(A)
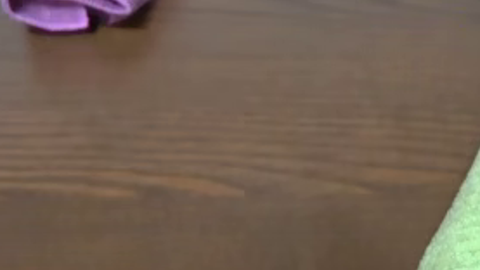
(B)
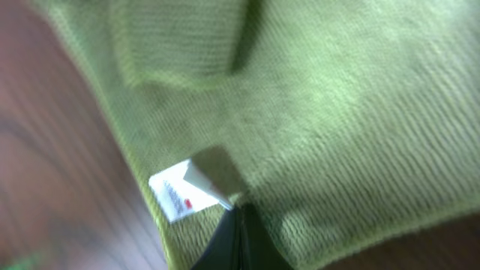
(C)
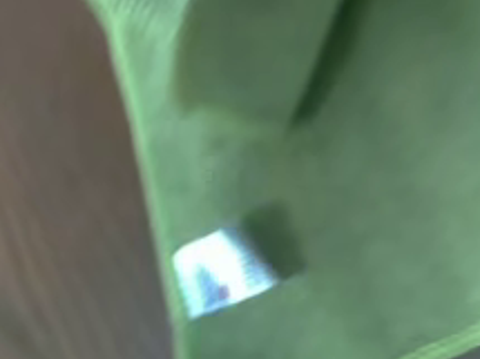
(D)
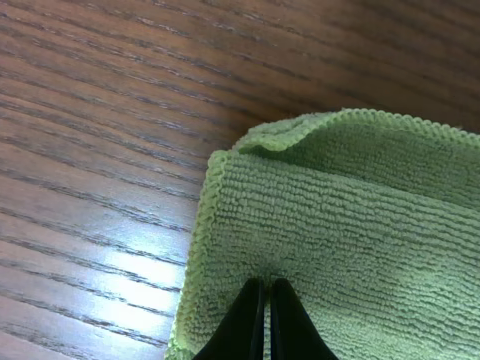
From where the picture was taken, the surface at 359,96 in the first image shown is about 15.3 in away.
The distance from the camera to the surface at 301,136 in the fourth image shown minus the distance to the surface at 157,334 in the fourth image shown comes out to -1.0 in.
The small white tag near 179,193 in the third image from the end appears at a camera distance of 4.2 in.
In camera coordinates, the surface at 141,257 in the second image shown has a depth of 4.8 in.
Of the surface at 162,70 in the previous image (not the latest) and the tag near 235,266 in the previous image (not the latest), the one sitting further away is the surface at 162,70 in the previous image (not the latest).
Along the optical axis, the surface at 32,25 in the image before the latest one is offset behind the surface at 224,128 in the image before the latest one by 2.8 in.
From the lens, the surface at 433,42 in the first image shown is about 17.1 in away.
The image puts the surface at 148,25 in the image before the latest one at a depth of 9.8 in.
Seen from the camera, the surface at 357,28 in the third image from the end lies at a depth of 3.1 in.
